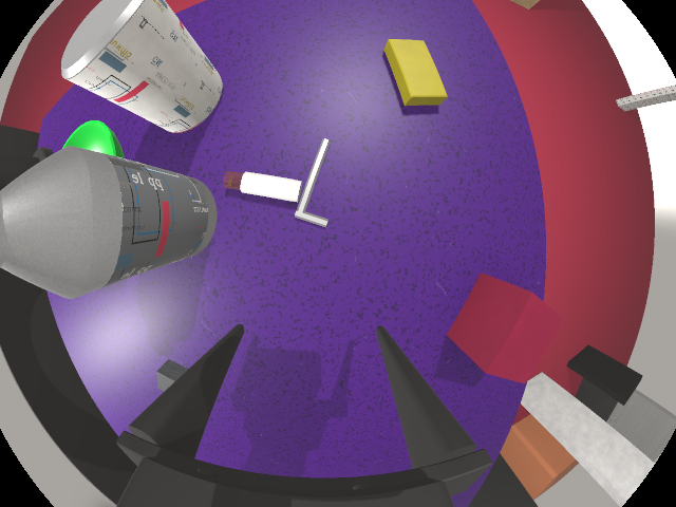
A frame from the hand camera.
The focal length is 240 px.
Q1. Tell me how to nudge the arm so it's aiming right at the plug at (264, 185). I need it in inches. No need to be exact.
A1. Shift it 1 inch left and 3 inches up.

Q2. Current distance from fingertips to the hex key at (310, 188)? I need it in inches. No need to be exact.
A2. 4 inches away.

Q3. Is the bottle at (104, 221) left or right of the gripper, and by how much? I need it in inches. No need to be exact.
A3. Roughly 3 inches left for the bottle at (104, 221).

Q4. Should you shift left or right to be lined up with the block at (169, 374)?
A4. That's left.

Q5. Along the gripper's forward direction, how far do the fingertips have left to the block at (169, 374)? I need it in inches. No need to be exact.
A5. Estimated 1 inch.

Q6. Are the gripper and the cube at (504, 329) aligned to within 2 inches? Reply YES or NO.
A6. NO

